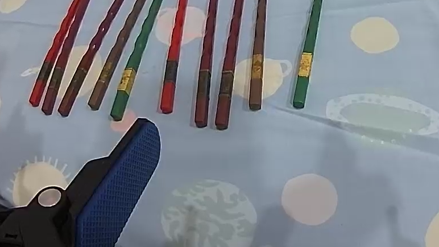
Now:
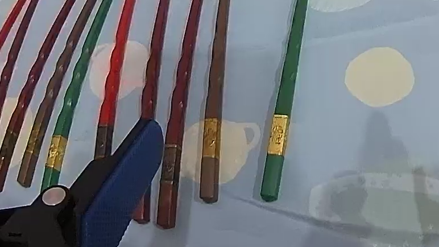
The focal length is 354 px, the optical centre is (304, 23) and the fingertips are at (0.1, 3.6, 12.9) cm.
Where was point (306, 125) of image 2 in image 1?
[324, 62]
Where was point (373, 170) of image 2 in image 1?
[370, 92]
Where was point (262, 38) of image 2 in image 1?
[291, 8]
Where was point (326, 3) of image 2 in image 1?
out of view
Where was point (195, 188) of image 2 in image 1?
[243, 101]
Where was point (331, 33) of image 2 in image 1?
[340, 7]
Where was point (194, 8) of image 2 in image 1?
out of view
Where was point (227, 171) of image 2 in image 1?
[267, 90]
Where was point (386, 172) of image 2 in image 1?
[379, 94]
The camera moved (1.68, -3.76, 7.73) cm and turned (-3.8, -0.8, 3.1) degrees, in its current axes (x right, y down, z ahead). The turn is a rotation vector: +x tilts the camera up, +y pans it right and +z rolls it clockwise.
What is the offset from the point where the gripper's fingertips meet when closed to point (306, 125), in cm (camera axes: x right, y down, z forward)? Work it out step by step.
In image 1: (324, 62)
Lens distortion: small
With the camera's turn undone = (324, 62) rotated by (3.8, 0.8, -3.1) degrees = (330, 37)
Shift in y = 37 - 125 = -88 px
Pixels from centre = 37 - 23 = 14 px
Depth = (focal length · move down - pixels from centre · move ahead) / shift = (354 · (-3.76) - 14 · 7.73) / (-88) = (-1331.04 - 108.22) / (-88) = -1439.26 / (-88) = 16.4 cm
Right of the camera ≈ 0.1 cm
Down from the camera ≈ 4.9 cm
From the fingertips = (right, down, depth) - fingertips = (0.1, 4.9, 16.4) - (0.1, 3.6, 12.9) = (0.0, 1.3, 3.5) cm
If I closed now, would that point be between the fingertips? no
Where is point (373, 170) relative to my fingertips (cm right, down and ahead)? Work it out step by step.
In image 1: (370, 92)
Lens distortion: too large to triangulate
Depth ≈ 14.4 cm
Right of the camera ≈ 3.1 cm
Down from the camera ≈ 6.5 cm
From the fingertips = (right, down, depth) - fingertips = (3.1, 6.5, 14.4) - (0.1, 3.6, 12.9) = (3.0, 2.9, 1.5) cm
If I closed now, would that point be between the fingertips? no
